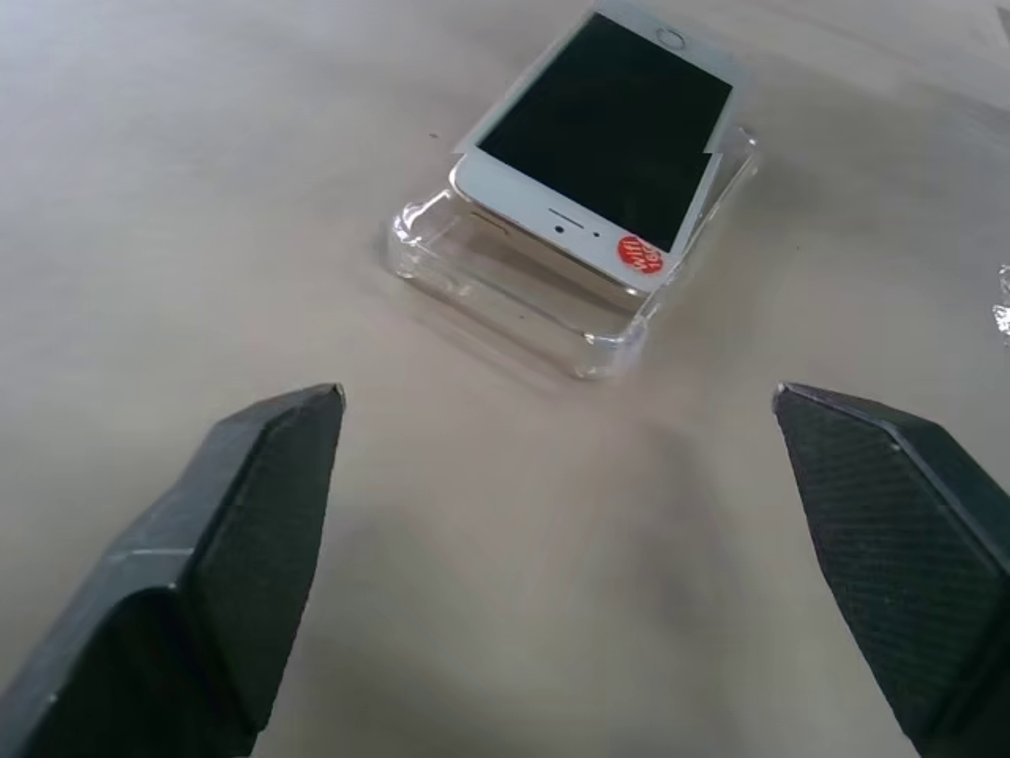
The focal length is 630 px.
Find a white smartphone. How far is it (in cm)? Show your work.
Pixel: (594, 157)
Edges: (520, 82), (707, 190)
Size in pixels = √((707 - 520)² + (190 - 82)²) = 216 px
True size ≈ 5.9 cm
Depth = focal length · true size / size in pixels = 630 · 5.9 / 216 = 17.2 cm
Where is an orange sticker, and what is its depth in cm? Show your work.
Pixel: (636, 253)
Edges: (619, 242), (662, 269)
Size in pixels = √((662 - 619)² + (269 - 242)²) = 51 px
True size ≈ 1.2 cm
Depth = focal length · true size / size in pixels = 630 · 1.2 / 51 = 14.8 cm
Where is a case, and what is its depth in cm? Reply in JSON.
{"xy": [587, 330], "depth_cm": 14.2}
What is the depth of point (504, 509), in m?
0.112
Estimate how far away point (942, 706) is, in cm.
6.3
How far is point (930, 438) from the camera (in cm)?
7.2
